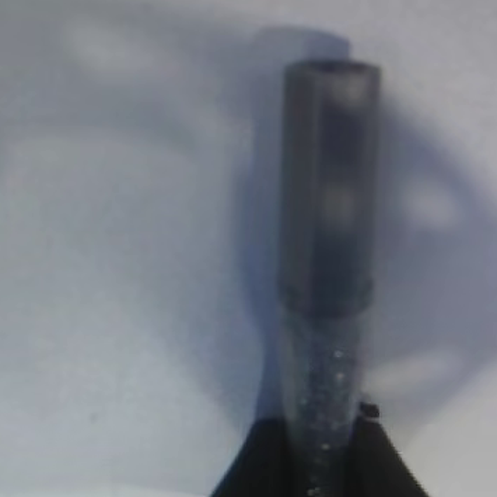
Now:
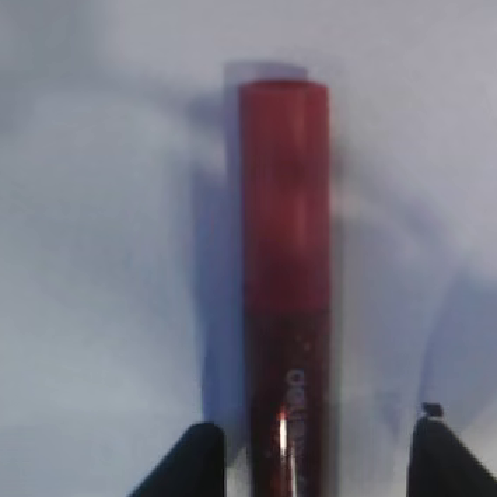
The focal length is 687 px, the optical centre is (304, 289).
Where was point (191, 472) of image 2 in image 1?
on the gripper
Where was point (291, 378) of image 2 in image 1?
moved
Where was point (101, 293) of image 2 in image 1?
out of view
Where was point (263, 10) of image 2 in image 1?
out of view
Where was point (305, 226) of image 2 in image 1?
moved
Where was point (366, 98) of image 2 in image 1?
out of view
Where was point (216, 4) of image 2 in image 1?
out of view
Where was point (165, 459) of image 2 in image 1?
on the gripper
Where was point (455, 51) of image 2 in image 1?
out of view
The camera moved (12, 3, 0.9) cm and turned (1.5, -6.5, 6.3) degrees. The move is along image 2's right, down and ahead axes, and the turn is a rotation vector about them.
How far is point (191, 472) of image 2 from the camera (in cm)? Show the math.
Match in image 1: it moves with the camera, so can't triangulate
Estimated depth ~ 9.8 cm
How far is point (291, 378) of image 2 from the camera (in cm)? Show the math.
Match in image 1: it moved, so can't triangulate
Estimated depth ~ 10.8 cm
